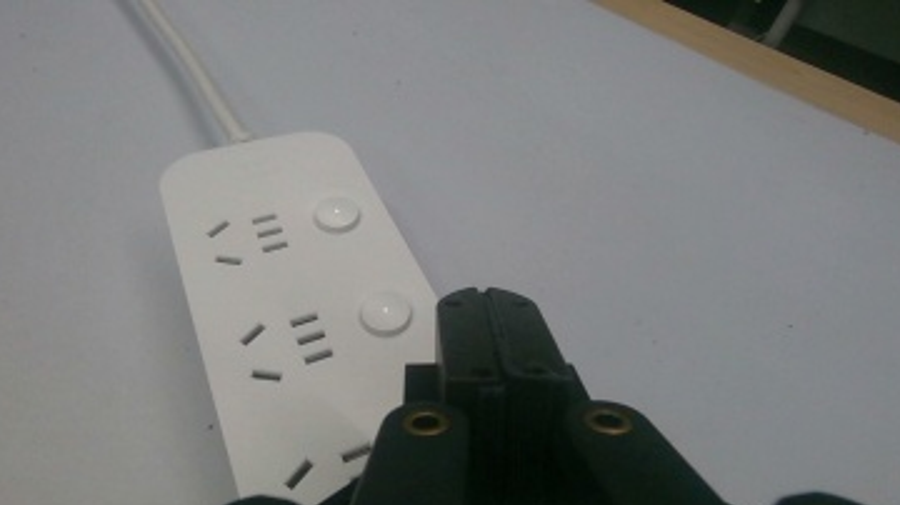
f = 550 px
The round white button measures 14 mm across.
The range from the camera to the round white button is 154 mm.
